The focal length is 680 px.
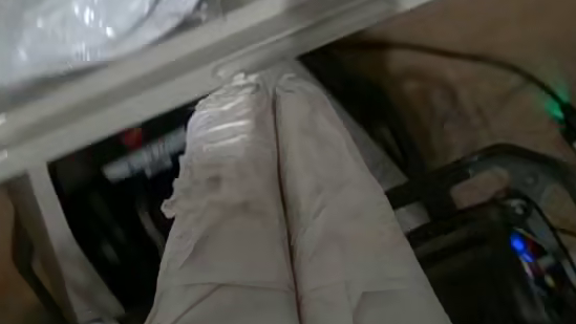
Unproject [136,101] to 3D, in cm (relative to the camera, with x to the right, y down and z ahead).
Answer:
(-10.3, -4.1, 44.6)

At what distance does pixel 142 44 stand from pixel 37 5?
0.351 ft

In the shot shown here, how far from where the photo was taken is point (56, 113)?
0.509m

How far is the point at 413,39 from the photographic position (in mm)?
1008

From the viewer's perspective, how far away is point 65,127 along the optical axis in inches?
18.06

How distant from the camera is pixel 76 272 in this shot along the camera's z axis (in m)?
0.948

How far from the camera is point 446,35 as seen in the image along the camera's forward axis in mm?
999

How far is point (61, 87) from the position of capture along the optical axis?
55.4cm

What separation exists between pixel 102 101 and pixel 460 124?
2.241 ft

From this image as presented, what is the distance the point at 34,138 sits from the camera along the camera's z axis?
46.6 centimetres

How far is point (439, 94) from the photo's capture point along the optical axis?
3.374 feet

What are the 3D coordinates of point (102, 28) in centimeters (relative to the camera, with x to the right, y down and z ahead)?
(-14.4, -10.3, 50.4)

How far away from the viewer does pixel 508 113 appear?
1023 mm

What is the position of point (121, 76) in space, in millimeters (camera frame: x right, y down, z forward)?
(-127, -65, 498)

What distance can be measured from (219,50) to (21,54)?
201mm
